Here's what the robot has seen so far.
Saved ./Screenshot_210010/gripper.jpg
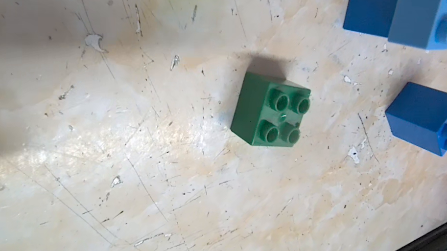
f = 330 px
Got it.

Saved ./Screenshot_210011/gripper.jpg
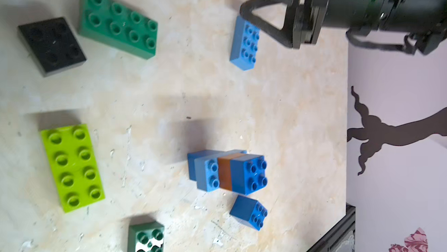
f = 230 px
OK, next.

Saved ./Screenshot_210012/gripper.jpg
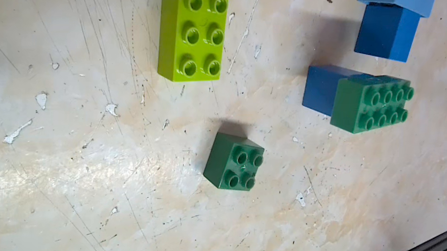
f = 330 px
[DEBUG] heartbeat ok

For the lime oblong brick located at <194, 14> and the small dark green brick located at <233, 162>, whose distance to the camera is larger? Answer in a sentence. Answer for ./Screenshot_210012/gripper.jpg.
From the camera's viewpoint, the farther of the lime oblong brick located at <194, 14> and the small dark green brick located at <233, 162> is the small dark green brick.
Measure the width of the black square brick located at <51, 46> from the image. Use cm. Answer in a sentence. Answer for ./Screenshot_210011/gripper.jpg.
The span of the black square brick located at <51, 46> from edge to edge is 3cm.
